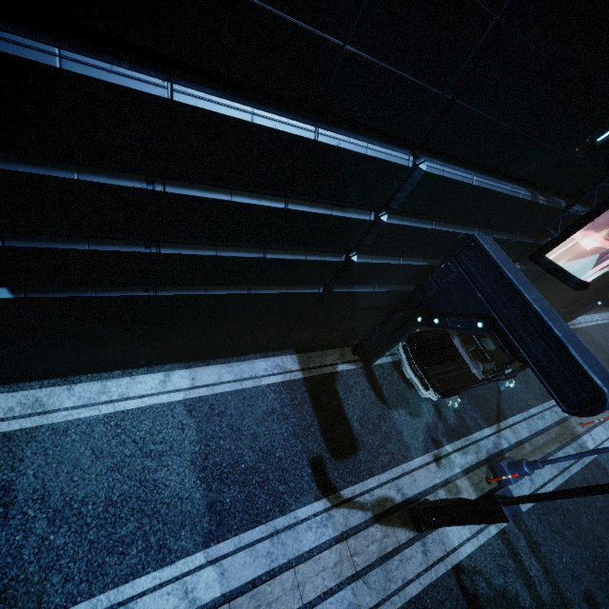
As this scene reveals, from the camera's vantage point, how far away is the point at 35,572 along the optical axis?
4.55 m

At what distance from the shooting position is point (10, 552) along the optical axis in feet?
15.0

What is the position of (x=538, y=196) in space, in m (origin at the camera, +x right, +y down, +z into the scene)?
(4.59, -2.12, 5.98)

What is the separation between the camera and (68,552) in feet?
15.7

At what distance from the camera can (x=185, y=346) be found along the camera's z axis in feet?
21.9

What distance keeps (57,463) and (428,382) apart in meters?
8.20

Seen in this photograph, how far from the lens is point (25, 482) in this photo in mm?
5055

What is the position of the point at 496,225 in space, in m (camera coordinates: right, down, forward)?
(3.94, -1.61, 6.26)

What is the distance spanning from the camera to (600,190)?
6902 millimetres

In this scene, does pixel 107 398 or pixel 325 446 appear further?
pixel 325 446

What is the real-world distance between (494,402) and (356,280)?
8435mm

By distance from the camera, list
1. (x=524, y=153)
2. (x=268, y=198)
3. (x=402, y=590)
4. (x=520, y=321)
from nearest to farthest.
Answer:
(x=268, y=198) < (x=524, y=153) < (x=520, y=321) < (x=402, y=590)

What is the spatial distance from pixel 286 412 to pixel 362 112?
21.3ft

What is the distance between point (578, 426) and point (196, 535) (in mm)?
14383

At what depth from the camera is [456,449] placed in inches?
355

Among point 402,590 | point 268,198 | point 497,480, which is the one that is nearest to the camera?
point 268,198

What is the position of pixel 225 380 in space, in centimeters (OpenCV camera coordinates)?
(-194, 185, 745)

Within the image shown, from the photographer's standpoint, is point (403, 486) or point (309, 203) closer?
point (309, 203)

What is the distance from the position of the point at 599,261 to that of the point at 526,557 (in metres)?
9.59

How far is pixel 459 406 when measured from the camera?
33.2 feet

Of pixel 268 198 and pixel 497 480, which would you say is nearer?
pixel 268 198

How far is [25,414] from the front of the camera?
557 centimetres

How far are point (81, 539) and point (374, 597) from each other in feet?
18.1
